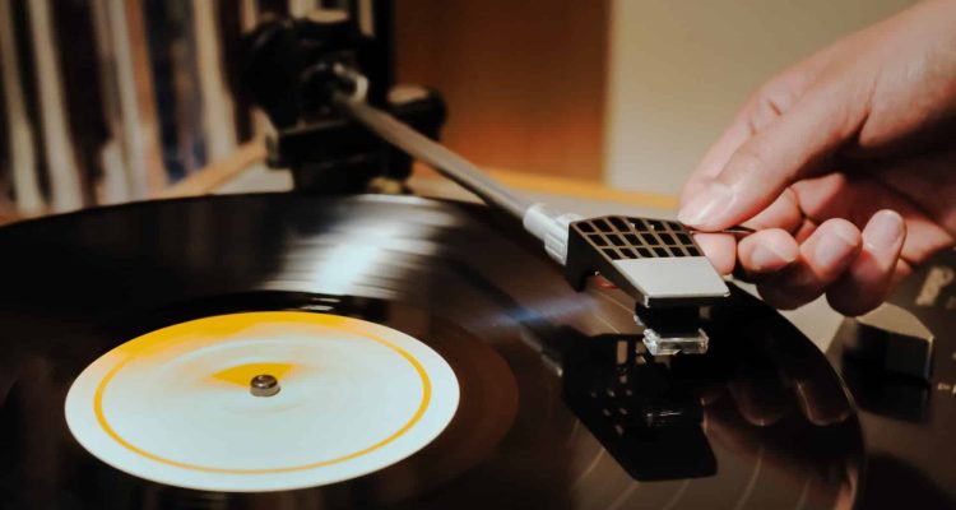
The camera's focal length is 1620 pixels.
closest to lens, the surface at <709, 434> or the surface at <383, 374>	the surface at <709, 434>
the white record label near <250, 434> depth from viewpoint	39.6 centimetres
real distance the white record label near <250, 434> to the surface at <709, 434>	11.1 centimetres
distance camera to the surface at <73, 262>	45.3 centimetres
